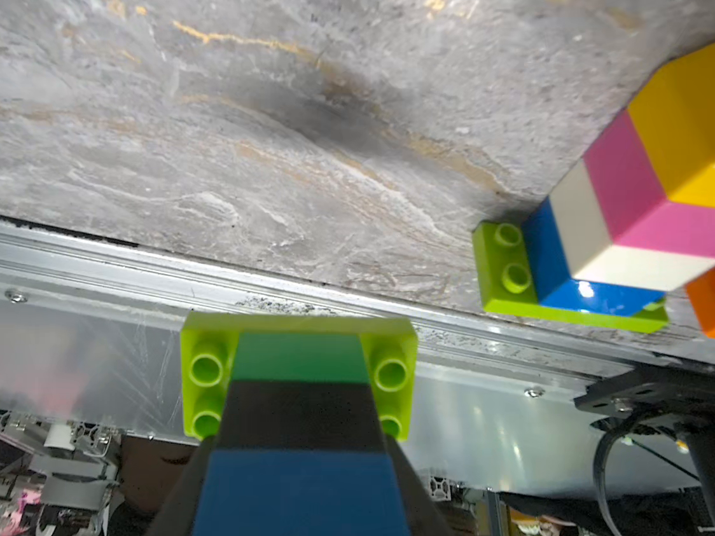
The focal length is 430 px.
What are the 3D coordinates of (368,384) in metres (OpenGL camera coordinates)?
(0.001, -0.022, -0.092)

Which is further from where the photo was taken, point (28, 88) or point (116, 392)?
point (116, 392)

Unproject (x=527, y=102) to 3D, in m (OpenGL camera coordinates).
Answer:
(0.048, 0.045, -0.127)

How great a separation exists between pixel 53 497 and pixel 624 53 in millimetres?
961

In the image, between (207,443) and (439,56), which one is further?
(439,56)

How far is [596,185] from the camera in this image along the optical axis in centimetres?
14.0

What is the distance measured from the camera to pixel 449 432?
466 mm

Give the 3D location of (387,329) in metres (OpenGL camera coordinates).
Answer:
(0.006, -0.014, -0.110)

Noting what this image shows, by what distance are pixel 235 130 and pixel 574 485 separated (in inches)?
28.54

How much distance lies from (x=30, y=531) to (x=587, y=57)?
104.8 centimetres

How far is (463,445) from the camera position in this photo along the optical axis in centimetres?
51.6

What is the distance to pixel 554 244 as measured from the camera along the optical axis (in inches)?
6.22

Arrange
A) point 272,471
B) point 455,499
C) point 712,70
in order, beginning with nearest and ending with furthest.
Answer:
point 272,471
point 712,70
point 455,499

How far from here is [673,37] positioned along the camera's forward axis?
0.11m

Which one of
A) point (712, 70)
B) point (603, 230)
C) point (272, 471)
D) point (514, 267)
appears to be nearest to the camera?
point (272, 471)

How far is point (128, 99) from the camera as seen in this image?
4.85 inches

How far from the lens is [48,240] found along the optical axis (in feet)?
0.62

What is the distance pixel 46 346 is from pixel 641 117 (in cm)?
38.2

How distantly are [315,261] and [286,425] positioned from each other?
127 mm

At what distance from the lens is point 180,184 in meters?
0.16

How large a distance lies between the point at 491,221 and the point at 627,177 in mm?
53

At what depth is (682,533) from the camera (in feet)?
1.01
